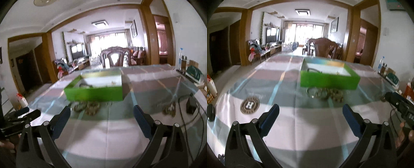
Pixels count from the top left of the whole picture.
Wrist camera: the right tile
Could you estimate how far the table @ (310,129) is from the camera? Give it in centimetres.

18.0 centimetres.

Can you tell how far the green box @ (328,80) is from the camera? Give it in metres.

0.320 metres.

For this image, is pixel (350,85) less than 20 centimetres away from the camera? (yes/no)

No.

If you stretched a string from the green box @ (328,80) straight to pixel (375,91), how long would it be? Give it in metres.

0.343 metres.

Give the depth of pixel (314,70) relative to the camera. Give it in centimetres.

42.2 centimetres.

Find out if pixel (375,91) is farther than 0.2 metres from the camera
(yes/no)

Yes.

